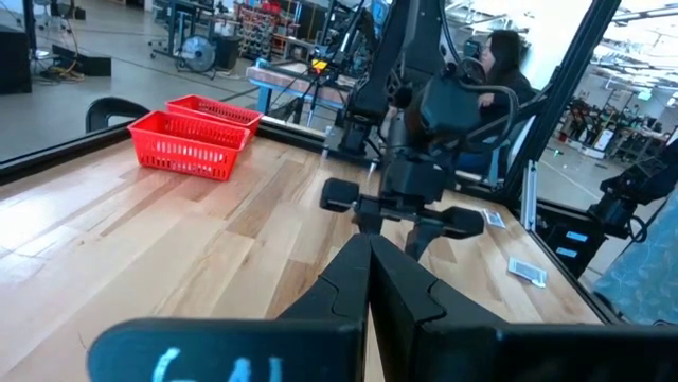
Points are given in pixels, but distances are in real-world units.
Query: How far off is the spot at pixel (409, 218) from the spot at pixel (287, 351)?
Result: about 36.5 cm
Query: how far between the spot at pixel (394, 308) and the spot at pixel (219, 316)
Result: about 26.4 cm
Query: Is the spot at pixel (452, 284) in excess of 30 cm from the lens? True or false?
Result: true
